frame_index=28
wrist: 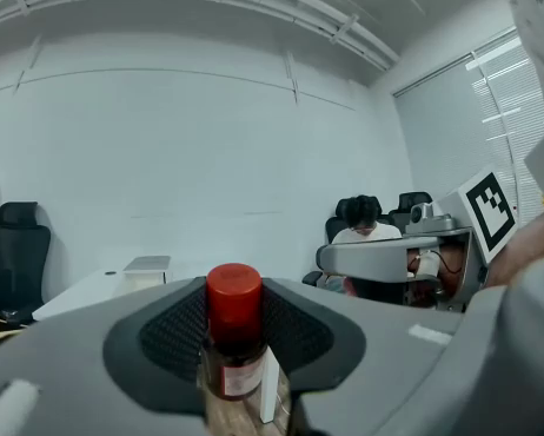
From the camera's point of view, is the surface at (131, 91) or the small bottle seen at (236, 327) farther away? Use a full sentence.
Ranking the small bottle seen at (236, 327) and the surface at (131, 91) by depth, the farther comes out as the surface at (131, 91).

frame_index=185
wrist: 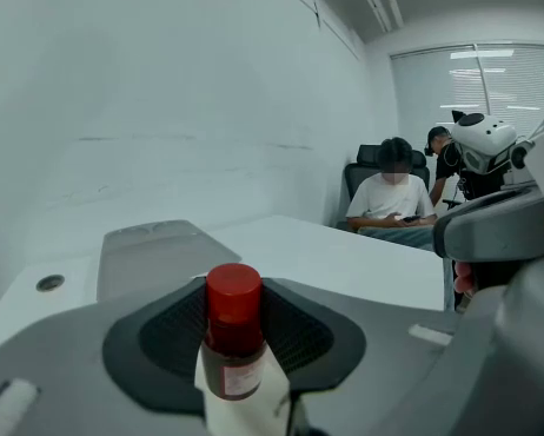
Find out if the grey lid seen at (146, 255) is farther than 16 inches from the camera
No

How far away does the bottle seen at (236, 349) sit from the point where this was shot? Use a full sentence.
From the lens, the bottle seen at (236, 349) is about 3.9 inches away.

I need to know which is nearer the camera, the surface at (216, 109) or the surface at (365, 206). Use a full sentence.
Of the two, the surface at (216, 109) and the surface at (365, 206), the one nearest the camera is the surface at (216, 109).

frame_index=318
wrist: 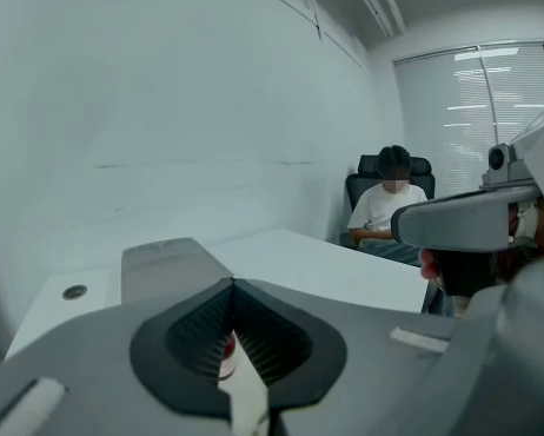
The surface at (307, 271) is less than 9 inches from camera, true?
No

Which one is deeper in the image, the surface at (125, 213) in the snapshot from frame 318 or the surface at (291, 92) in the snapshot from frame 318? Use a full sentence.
For the surface at (291, 92) in the snapshot from frame 318 versus the surface at (125, 213) in the snapshot from frame 318, the deeper object is the surface at (291, 92) in the snapshot from frame 318.

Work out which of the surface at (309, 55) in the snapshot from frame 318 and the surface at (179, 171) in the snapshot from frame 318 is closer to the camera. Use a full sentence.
For the surface at (309, 55) in the snapshot from frame 318 versus the surface at (179, 171) in the snapshot from frame 318, closer to the camera is the surface at (179, 171) in the snapshot from frame 318.

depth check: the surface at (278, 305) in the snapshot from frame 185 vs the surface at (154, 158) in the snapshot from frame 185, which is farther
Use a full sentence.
Between the surface at (154, 158) in the snapshot from frame 185 and the surface at (278, 305) in the snapshot from frame 185, the one that lies farther from the camera is the surface at (154, 158) in the snapshot from frame 185.

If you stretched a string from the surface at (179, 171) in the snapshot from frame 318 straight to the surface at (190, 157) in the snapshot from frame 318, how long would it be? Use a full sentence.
The vector from the surface at (179, 171) in the snapshot from frame 318 to the surface at (190, 157) in the snapshot from frame 318 has a length of 2.4 inches.

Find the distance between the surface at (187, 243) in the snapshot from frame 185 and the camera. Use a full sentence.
The distance from the camera to the surface at (187, 243) in the snapshot from frame 185 is 11.6 inches.

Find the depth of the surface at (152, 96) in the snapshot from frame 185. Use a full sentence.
The surface at (152, 96) in the snapshot from frame 185 appears at a camera distance of 13.6 inches.

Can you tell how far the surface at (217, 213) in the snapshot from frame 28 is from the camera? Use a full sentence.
The surface at (217, 213) in the snapshot from frame 28 lies at roughly 43.2 inches from the camera.

